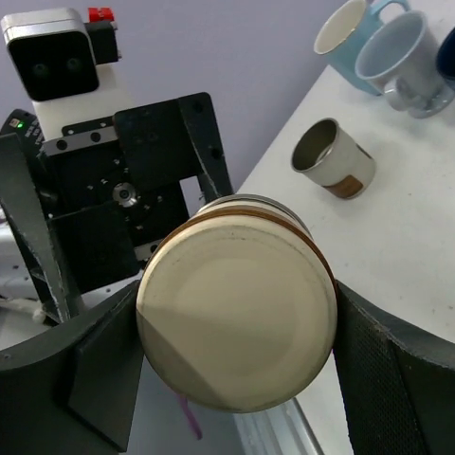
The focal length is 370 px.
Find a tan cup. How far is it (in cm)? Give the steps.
Location: (343, 175)
Endpoints: (304, 134), (361, 192)
Size in the image = √((361 − 304)² + (192 − 134)²) = 81 px
Physical size ≈ 10.6 cm
Depth = focal length × physical size ÷ size in the image = 370 × 10.6 ÷ 81 = 48.4 cm
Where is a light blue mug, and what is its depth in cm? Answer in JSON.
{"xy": [354, 23], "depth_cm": 46.5}
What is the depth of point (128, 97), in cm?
23.2
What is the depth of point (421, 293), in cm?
35.7
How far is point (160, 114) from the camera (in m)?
0.217
